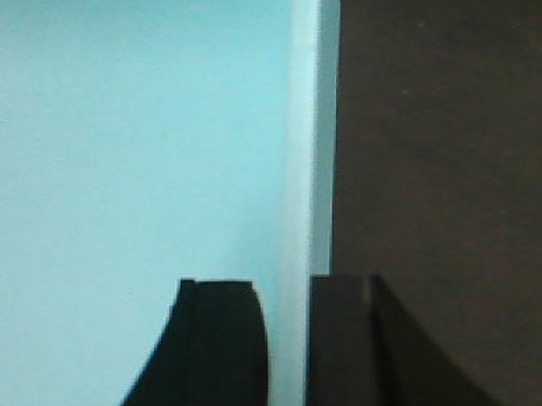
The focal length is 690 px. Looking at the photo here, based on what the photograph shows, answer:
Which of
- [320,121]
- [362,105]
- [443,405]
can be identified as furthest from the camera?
[362,105]

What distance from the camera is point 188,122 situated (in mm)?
224

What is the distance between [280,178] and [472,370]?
35.3cm

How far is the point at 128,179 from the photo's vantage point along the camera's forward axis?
22.1 cm

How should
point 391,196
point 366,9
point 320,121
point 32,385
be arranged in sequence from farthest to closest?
1. point 366,9
2. point 391,196
3. point 32,385
4. point 320,121

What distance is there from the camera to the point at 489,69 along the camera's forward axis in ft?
2.462

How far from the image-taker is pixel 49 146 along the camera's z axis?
22.0cm

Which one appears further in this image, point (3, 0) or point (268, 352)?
point (3, 0)

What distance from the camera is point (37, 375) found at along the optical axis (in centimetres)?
21.0

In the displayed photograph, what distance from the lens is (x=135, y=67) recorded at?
224 millimetres

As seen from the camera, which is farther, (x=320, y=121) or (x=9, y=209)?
(x=9, y=209)

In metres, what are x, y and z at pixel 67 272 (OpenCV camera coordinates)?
(-0.062, 0.021, 0.218)

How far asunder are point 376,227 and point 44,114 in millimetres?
432

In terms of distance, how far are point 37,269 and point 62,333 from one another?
0.021 metres

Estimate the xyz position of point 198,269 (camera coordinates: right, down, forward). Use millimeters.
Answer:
(-22, 20, 217)

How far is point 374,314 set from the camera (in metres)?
0.103

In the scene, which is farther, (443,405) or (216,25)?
(216,25)

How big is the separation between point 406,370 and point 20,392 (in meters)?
0.153

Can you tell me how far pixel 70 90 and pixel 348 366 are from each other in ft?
0.518

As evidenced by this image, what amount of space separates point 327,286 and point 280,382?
19mm

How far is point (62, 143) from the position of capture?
0.220m

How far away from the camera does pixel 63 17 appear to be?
0.230 metres

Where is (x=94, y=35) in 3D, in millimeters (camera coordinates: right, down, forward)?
(-59, -56, 227)
